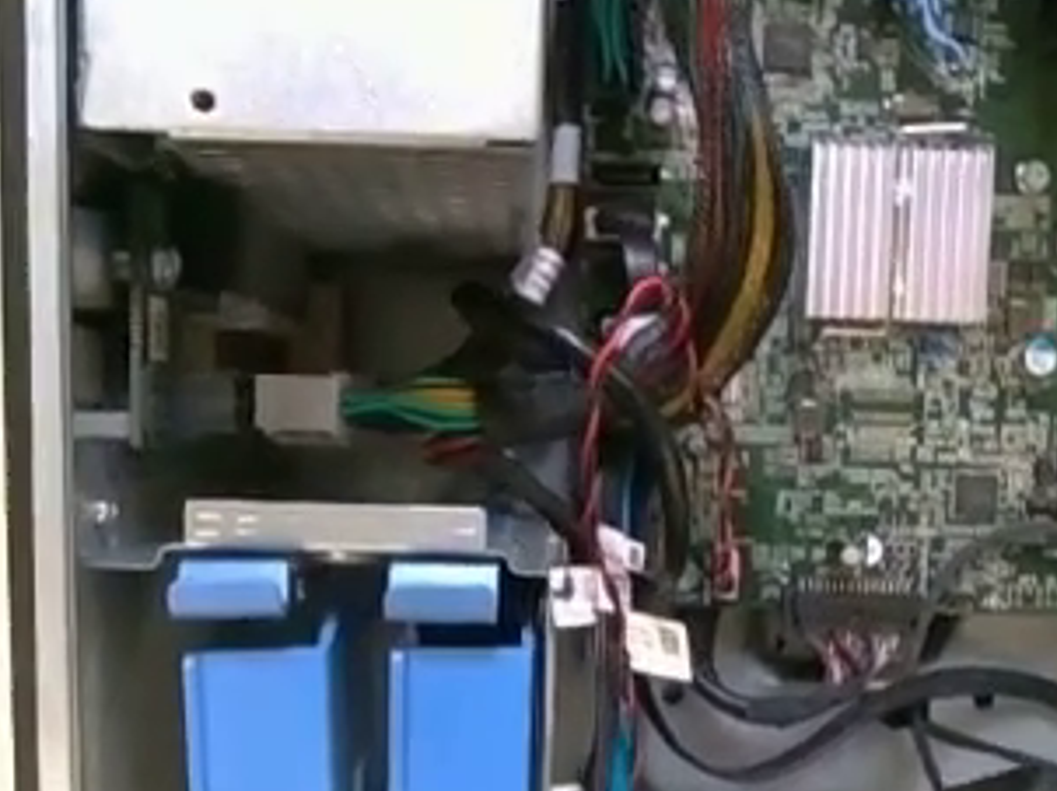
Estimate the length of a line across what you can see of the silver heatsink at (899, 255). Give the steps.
Physical size ≈ 4.3 cm
Opposite edges: (899, 138), (899, 323)
Size in the image = 323 - 138 = 185 px
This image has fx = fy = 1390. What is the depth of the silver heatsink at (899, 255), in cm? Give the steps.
Distance from the camera = focal length × physical size / size in the image = 1390 × 4.3 / 185 = 32.3 cm
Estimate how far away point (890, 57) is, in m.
0.328
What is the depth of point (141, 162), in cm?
20.4
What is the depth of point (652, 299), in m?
0.281
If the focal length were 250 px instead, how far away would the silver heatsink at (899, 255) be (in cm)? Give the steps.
Distance from the camera = focal length × physical size / size in the image = 250 × 4.3 / 185 = 5.8 cm
